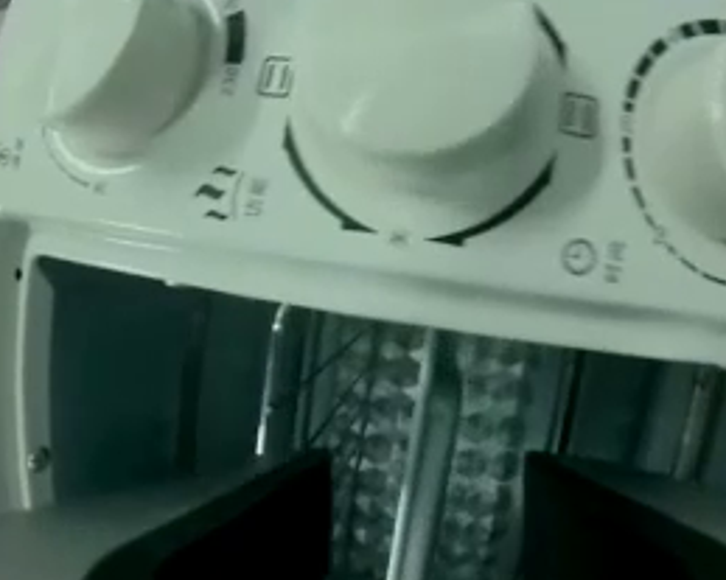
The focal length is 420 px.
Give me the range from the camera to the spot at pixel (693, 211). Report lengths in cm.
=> 5.7 cm.
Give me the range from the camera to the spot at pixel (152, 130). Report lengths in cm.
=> 7.5 cm.
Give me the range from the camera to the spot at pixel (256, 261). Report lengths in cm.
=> 7.8 cm.
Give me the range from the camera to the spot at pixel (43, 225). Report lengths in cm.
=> 8.8 cm.
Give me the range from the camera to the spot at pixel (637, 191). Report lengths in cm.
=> 6.1 cm.
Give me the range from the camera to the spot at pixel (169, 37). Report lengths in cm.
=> 6.6 cm.
